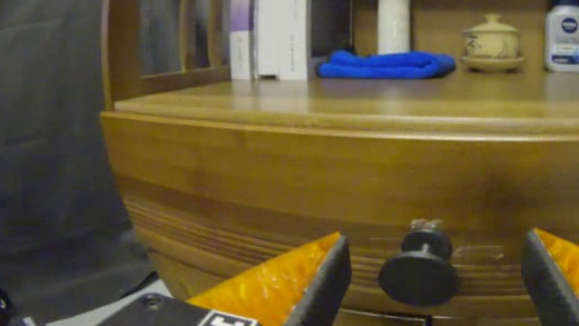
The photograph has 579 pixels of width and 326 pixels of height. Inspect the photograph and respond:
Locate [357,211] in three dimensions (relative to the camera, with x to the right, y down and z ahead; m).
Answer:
(0.036, 0.031, 0.198)

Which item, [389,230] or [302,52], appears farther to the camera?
[302,52]

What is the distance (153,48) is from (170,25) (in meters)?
0.115

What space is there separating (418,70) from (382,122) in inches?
7.86

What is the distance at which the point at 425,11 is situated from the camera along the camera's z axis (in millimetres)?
450

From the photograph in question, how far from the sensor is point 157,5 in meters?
1.068

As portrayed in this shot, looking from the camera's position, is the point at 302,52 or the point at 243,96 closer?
the point at 243,96

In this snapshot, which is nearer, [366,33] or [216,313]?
[216,313]

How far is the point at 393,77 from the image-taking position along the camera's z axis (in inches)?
13.97

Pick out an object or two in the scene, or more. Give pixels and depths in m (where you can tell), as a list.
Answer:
- white-and-blue bottle (568,28): 0.330 m
- folded blue cloth (386,65): 0.364 m
- round dark knob (420,270): 0.150 m
- small lidded pot (492,43): 0.355 m
- white pump bottle (392,5): 0.428 m
- countertop (455,110)

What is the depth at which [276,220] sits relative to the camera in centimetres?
22.8

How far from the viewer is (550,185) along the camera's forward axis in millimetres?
143

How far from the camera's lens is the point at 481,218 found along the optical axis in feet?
0.545

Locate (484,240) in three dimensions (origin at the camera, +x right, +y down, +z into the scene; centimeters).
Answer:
(9.8, 5.1, 17.0)

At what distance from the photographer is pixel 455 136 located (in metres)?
0.159

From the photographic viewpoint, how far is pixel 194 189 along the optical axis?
10.06 inches

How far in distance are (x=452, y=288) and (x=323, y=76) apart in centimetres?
31.2

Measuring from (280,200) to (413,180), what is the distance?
8.3 centimetres
